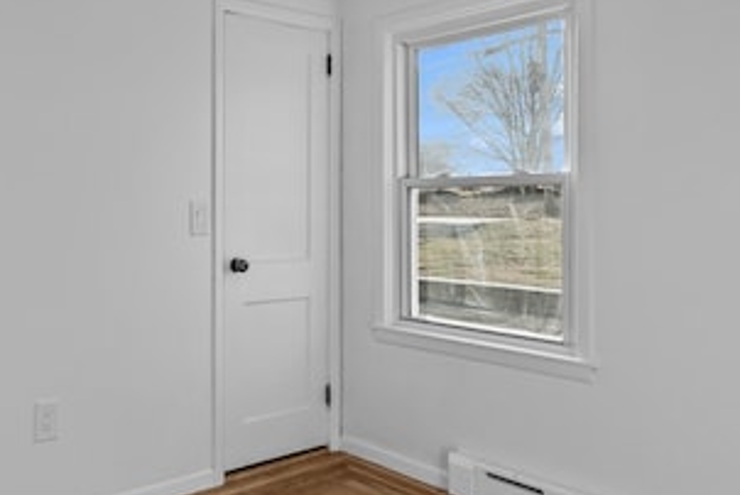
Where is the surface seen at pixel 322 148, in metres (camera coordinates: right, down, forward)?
(-0.24, -0.48, 3.74)

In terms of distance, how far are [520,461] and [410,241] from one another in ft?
3.41

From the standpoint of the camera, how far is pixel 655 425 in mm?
2859

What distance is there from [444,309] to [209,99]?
1395 mm

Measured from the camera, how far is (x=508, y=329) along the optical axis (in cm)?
333

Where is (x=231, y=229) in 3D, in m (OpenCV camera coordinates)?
(-0.62, -0.08, 3.38)

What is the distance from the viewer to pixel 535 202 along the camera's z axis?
322cm

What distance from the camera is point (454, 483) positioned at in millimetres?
3340

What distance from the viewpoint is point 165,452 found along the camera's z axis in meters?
3.13

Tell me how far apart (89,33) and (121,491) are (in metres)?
1.81

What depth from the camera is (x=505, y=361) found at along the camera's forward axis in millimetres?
3218

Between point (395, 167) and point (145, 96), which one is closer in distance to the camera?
point (145, 96)

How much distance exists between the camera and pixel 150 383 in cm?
306

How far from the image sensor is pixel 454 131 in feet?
11.4

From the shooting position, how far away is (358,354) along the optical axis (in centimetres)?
379

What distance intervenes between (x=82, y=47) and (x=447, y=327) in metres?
1.94

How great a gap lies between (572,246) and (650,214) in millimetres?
322

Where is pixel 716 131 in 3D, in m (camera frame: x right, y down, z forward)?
(1.05, -0.37, 2.67)

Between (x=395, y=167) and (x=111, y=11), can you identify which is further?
(x=395, y=167)

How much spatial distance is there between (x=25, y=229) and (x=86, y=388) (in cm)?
67

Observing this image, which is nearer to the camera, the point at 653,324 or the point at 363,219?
the point at 653,324
